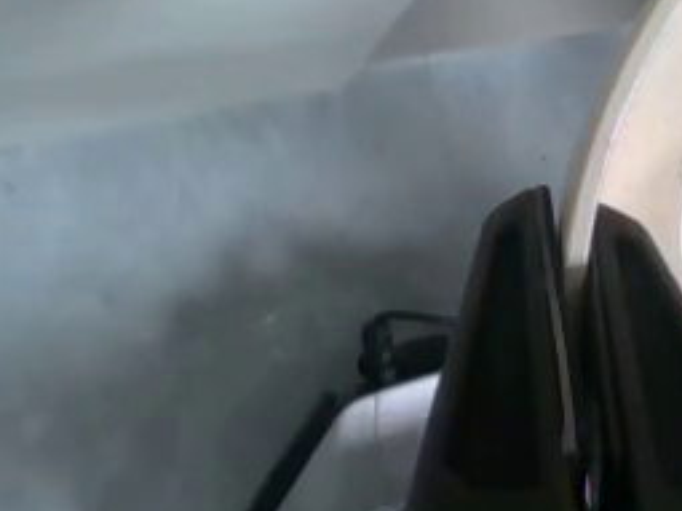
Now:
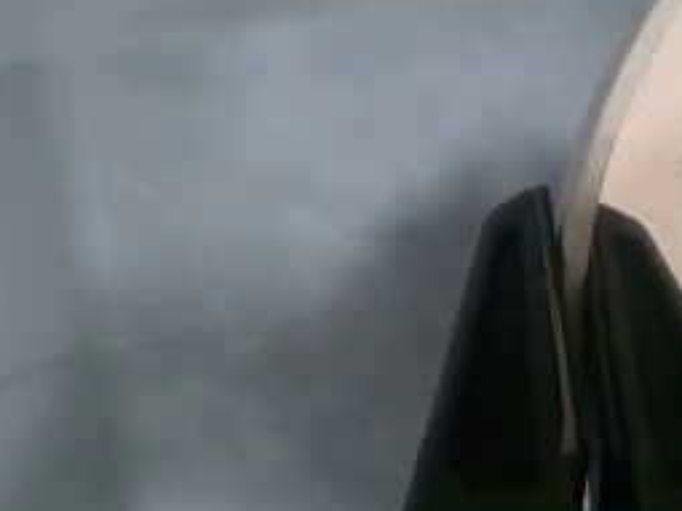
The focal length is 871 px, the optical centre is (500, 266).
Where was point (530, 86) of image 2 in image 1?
[278, 179]
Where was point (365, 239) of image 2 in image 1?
[142, 318]
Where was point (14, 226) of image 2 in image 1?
out of view
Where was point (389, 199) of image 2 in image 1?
[161, 281]
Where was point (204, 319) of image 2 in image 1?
out of view
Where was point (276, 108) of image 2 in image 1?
[51, 209]
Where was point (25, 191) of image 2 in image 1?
out of view
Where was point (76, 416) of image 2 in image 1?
out of view
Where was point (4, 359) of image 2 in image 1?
out of view
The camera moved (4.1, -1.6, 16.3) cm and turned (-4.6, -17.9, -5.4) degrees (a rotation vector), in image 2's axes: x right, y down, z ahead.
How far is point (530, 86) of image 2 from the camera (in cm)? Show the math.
In image 1: (278, 179)
Lens distortion: small
With the camera's turn undone = (278, 179) rotated by (4.6, 17.9, 5.4) degrees = (566, 103)
Parallax in x = 566 − 530 = 36 px
Pixels from centre = 566 − 500 = 66 px
Depth = (focal length × move right − pixels from centre × move ahead) / parallax = (871 × 4.1 − 66 × 16.3) / 36 = (3571.1 − 1075.8) / 36 = 2495.3 / 36 = 69.3 cm
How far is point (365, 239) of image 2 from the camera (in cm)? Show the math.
In image 1: (142, 318)
Lens distortion: small
With the camera's turn undone = (142, 318) rotated by (4.6, 17.9, 5.4) degrees = (432, 227)
Parallax in x = 432 − 365 = 67 px
Pixels from centre = 432 − 500 = -68 px
Depth = (focal length × move right − pixels from centre × move ahead) / parallax = (871 × 4.1 − (-68) × 16.3) / 67 = (3571.1 − (-1108.4)) / 67 = 4679.5 / 67 = 69.8 cm
